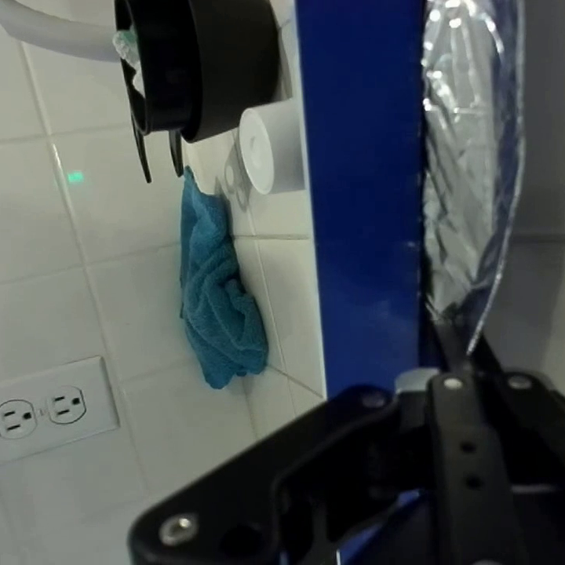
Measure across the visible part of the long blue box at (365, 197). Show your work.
True size ≈ 3.1 cm
Edge pixels: (311, 199), (421, 195)
Size in pixels = √((421 − 311)² + (199 − 195)²) = 110 px
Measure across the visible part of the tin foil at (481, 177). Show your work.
True size ≈ 2.7 cm
Edge pixels: (424, 177), (520, 177)
Size in pixels = 520 − 424 = 96 px
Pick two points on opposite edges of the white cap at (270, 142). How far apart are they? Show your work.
True size ≈ 3.7 cm
Edge pixels: (268, 105), (274, 193)
Size in pixels = √((274 − 268)² + (193 − 105)²) = 88 px
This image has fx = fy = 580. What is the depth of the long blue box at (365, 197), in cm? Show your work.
Depth = focal length × true size / size in pixels = 580 × 3.1 / 110 = 16.3 cm
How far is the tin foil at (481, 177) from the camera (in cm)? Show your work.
Depth = focal length × true size / size in pixels = 580 × 2.7 / 96 = 16.3 cm
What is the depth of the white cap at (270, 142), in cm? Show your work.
Depth = focal length × true size / size in pixels = 580 × 3.7 / 88 = 24.4 cm
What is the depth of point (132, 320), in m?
0.545
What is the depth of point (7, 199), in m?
0.491
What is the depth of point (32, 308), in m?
0.505
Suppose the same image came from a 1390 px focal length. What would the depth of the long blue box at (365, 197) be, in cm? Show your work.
Depth = focal length × true size / size in pixels = 1390 × 3.1 / 110 = 39.2 cm
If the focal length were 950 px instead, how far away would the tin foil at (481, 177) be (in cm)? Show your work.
Depth = focal length × true size / size in pixels = 950 × 2.7 / 96 = 26.7 cm
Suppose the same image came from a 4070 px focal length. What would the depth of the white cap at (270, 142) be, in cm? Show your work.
Depth = focal length × true size / size in pixels = 4070 × 3.7 / 88 = 171.1 cm
